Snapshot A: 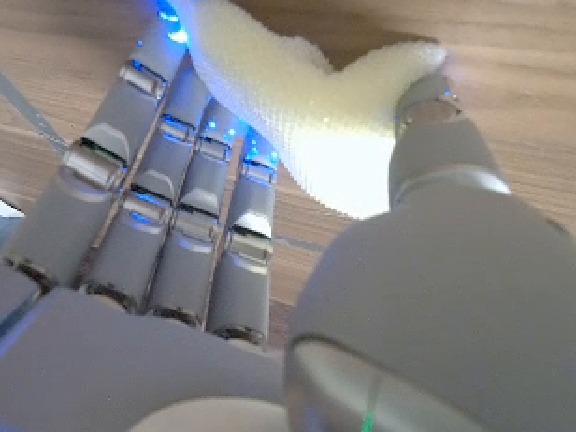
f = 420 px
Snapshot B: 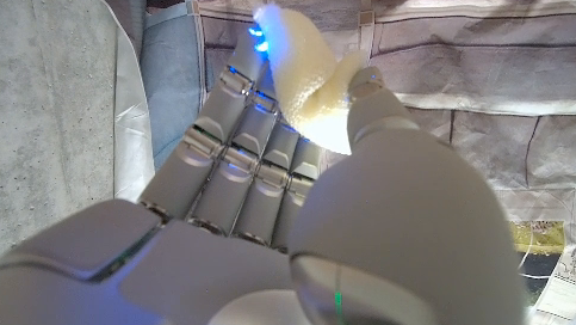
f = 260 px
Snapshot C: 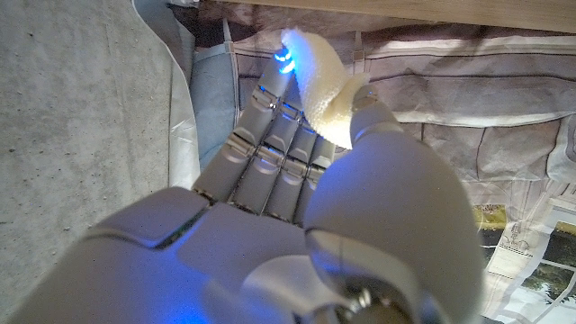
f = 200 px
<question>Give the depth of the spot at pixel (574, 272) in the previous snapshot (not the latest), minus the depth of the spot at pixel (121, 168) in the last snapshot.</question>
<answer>0.169 metres</answer>
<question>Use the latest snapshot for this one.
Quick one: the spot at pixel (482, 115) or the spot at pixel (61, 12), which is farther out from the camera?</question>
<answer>the spot at pixel (482, 115)</answer>
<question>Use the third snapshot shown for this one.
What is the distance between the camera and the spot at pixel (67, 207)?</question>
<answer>about 0.385 metres</answer>
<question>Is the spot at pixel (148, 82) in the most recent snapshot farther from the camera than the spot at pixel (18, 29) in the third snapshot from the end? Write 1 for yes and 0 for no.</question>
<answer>1</answer>
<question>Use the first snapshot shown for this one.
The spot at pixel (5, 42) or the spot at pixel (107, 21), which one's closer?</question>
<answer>the spot at pixel (107, 21)</answer>
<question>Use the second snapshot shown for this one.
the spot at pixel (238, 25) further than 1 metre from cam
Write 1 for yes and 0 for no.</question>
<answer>0</answer>
